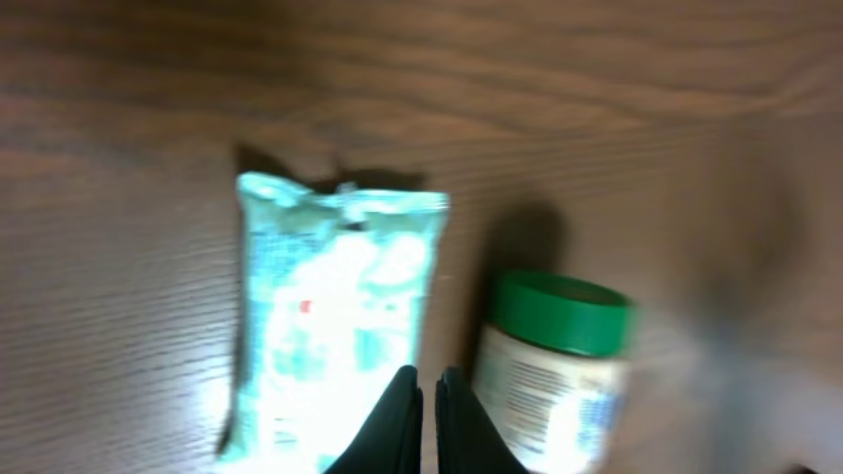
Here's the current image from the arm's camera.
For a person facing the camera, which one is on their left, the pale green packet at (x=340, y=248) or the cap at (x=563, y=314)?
The cap.
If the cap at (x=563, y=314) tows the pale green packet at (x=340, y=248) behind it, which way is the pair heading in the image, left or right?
Right.
